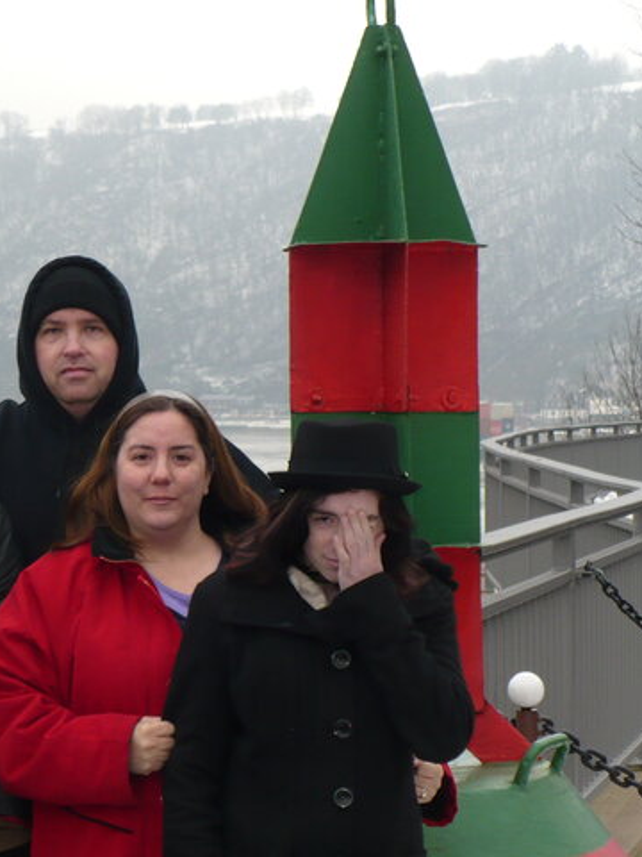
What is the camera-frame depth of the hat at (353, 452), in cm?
442.0
